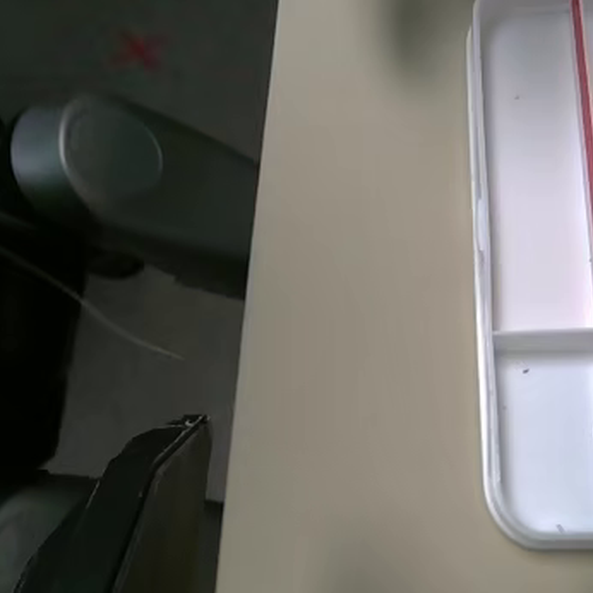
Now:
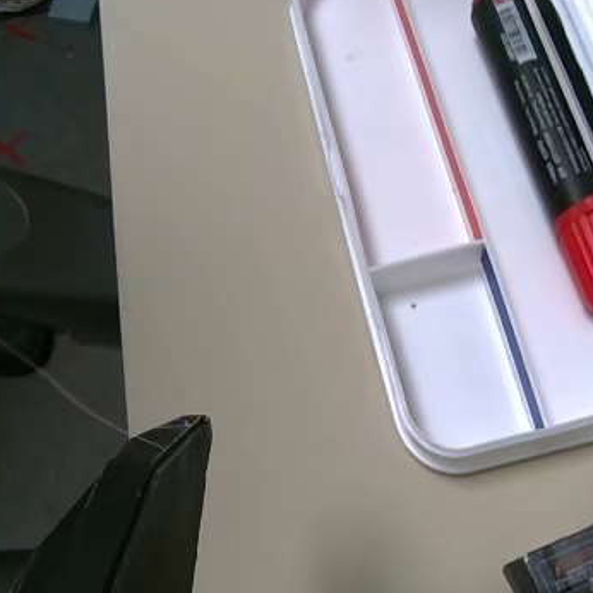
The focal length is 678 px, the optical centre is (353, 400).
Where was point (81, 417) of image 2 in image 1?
[162, 333]
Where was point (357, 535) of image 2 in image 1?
[424, 582]
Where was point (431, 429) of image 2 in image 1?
[516, 501]
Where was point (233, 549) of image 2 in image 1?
[308, 566]
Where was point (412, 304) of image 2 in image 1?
[525, 369]
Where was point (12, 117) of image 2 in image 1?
[151, 23]
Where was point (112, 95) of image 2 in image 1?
[275, 90]
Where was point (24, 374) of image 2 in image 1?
[117, 281]
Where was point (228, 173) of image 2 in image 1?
[373, 196]
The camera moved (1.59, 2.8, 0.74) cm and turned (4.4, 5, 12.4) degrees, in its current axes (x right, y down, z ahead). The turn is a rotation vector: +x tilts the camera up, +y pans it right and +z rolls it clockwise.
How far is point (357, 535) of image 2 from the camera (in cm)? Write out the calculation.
In image 1: (424, 582)
Lens distortion: small
Corrected for the turn = (424, 582) rotated by (-4.4, -5, -12.4) degrees = (410, 623)
Shift in y = 623 − 535 = 88 px
Pixels from centre = 623 − 400 = 223 px
Depth = (focal length × move down − pixels from centre × move ahead) / shift = (678 × 2.8 − 223 × 0.74) / 88 = (1898.4 − 165.02) / 88 = 1733.38 / 88 = 19.7 cm
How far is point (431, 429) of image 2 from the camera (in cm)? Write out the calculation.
In image 1: (516, 501)
Lens distortion: small
Corrected for the turn = (516, 501) rotated by (-4.4, -5, -12.4) degrees = (480, 521)
Shift in y = 521 − 429 = 92 px
Pixels from centre = 521 − 400 = 121 px
Depth = (focal length × move down − pixels from centre × move ahead) / shift = (678 × 2.8 − 121 × 0.74) / 92 = (1898.4 − 89.54) / 92 = 1808.86 / 92 = 19.7 cm
